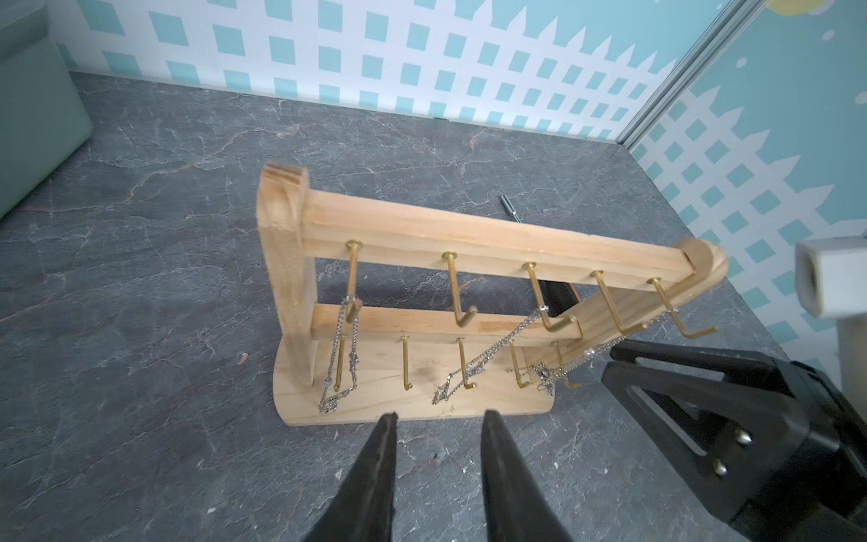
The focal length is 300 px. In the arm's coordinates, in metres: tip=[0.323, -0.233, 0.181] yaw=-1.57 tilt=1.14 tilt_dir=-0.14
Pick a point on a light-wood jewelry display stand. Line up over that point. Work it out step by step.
Light-wood jewelry display stand: pixel (308, 221)
Going straight down, the gripper lands at: (371, 477)
Gap right in the picture: about -0.053 m
Gap up in the picture: about 0.060 m
Picture right, in the arm's axes = (cos(yaw), sin(yaw)) = (cos(-1.57), sin(-1.57)) = (0.001, -1.000)
Picture up, in the arm's axes = (-sin(yaw), cos(yaw)) = (1.000, 0.001)
Move = gap right * picture right + gap up * picture up = -0.053 * (0.001, -1.000) + 0.060 * (1.000, 0.001) = (0.060, 0.053) m
Goal = tip + move = (0.323, -0.233) + (0.060, 0.053) = (0.383, -0.180) m
Length of the move = sqrt(0.060^2 + 0.053^2) = 0.080 m
Lined up to begin with (within 0.02 m)? 0.080 >= 0.02, so no
